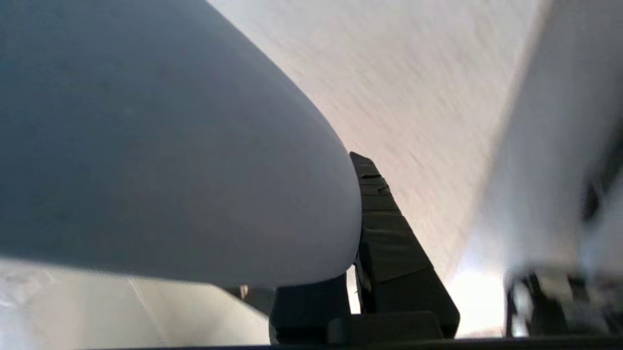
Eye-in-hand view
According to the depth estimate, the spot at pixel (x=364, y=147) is 23cm from the camera.
